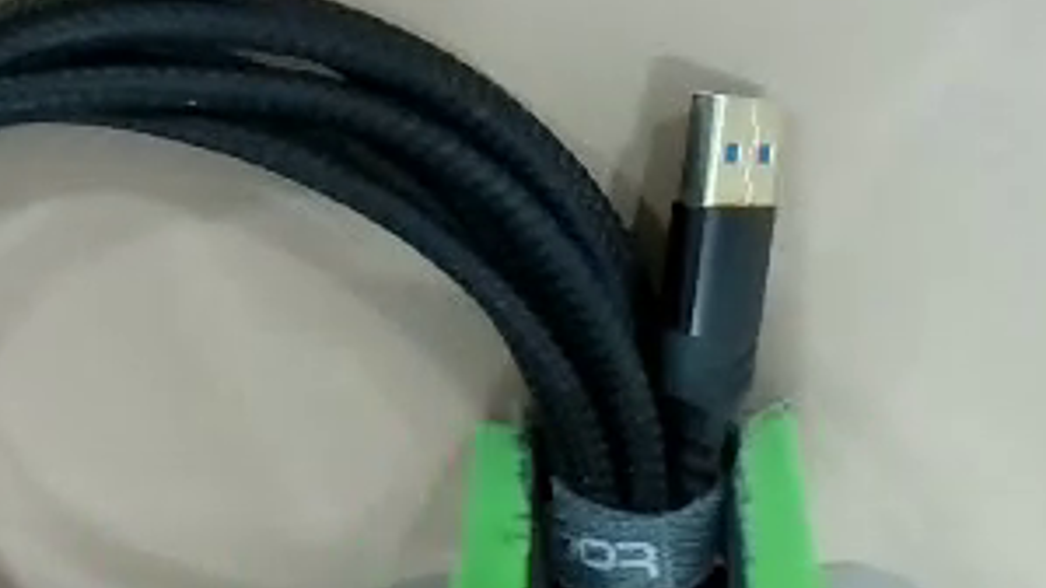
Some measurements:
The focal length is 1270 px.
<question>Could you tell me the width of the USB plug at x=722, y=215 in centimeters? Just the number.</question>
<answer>1</answer>
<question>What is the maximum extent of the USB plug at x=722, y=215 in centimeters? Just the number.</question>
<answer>3</answer>
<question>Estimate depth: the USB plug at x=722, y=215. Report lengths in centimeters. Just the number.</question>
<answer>13</answer>
